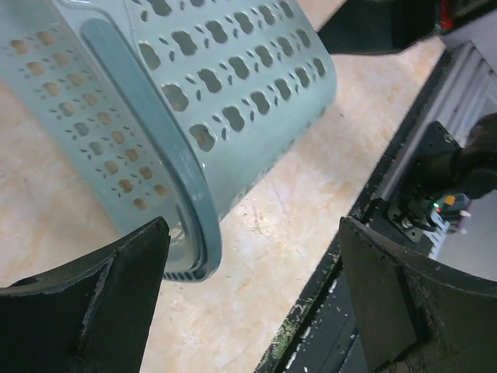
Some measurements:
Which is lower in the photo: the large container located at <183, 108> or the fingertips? The fingertips
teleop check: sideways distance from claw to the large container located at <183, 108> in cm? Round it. Left 3 cm
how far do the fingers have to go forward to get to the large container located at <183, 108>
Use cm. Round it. ~4 cm
